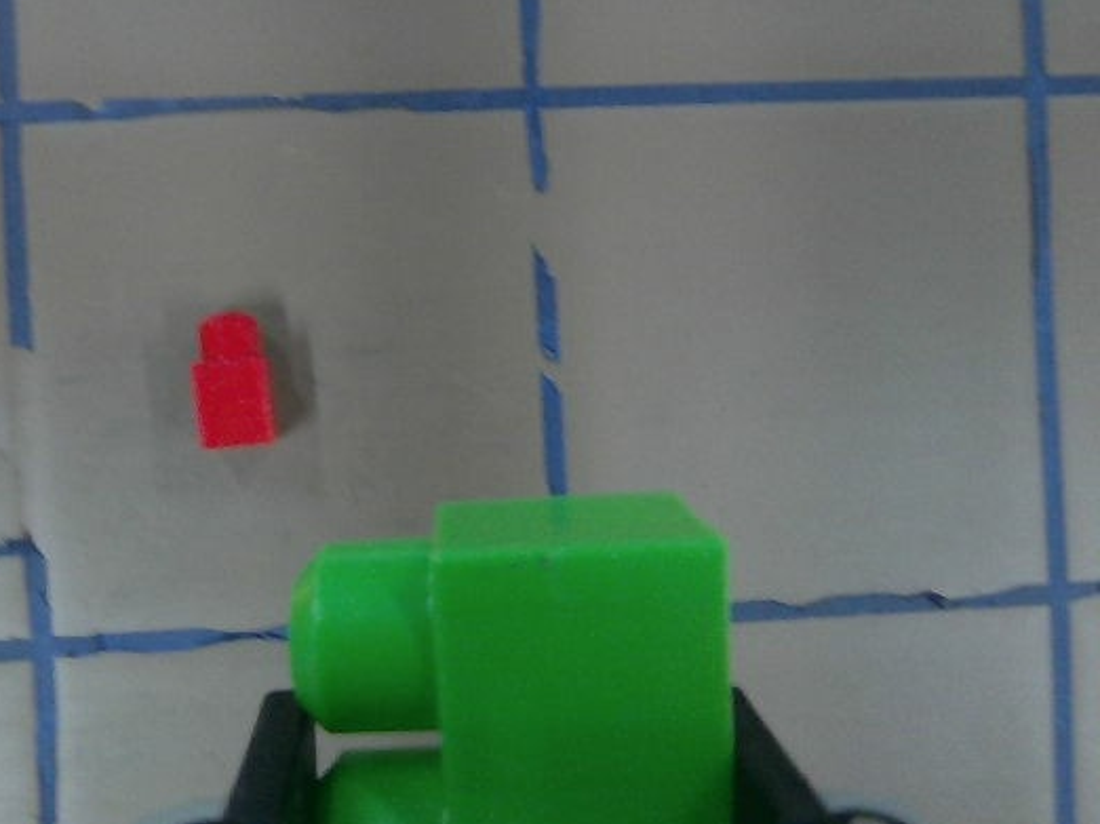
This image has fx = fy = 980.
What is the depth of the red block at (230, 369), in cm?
42.6
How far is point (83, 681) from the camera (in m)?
0.446
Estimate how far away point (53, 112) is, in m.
0.436
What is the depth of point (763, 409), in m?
0.456
